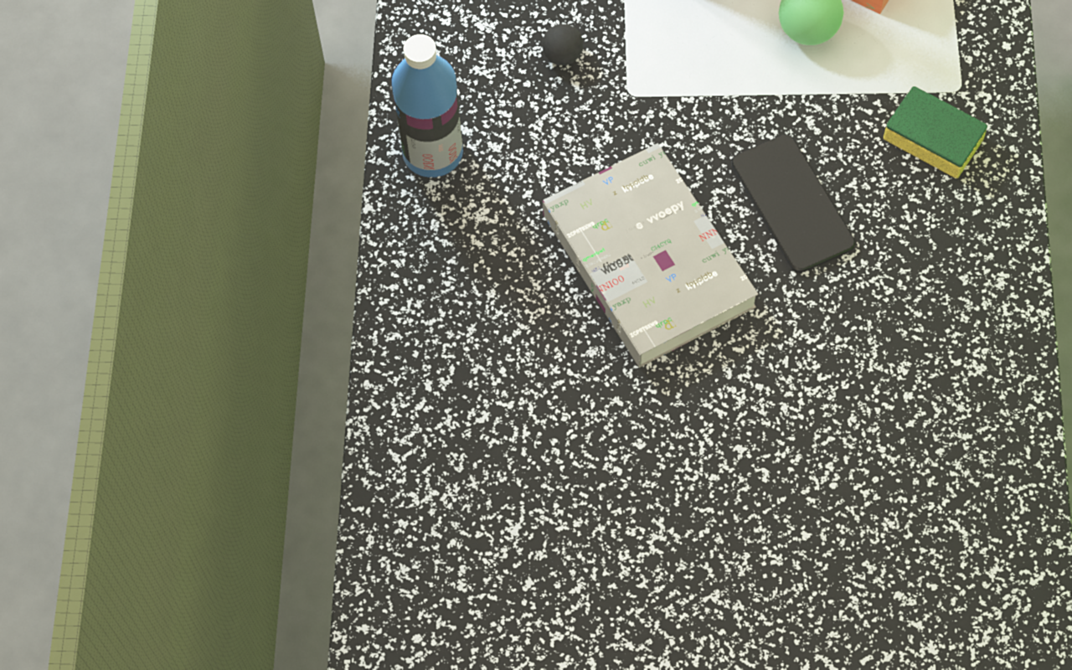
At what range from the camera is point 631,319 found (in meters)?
2.081

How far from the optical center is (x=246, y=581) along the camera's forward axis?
7.815 feet

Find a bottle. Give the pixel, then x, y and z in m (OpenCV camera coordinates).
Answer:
(427,110), at (-0.104, -0.216, 2.067)

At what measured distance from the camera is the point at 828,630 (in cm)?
197.8

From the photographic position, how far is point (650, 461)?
2.051m

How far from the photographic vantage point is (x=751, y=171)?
7.128ft

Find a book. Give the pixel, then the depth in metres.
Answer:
(649, 255), 2.110 metres

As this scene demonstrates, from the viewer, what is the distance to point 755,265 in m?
2.137

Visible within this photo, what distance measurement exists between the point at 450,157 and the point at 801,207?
35.6cm

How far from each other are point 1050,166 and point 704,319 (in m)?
0.966

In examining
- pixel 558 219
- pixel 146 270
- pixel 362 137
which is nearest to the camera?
pixel 146 270

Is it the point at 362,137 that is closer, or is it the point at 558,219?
the point at 558,219

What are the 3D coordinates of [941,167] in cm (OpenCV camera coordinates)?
(41.0, -17.0, 217.0)

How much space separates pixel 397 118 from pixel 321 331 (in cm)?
70.8

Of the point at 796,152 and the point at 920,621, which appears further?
the point at 796,152

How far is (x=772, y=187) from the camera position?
2.164m

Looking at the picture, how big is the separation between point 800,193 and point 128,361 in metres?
0.737

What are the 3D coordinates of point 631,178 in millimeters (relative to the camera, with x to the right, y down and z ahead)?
(95, -156, 2146)

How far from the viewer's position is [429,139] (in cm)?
211.7
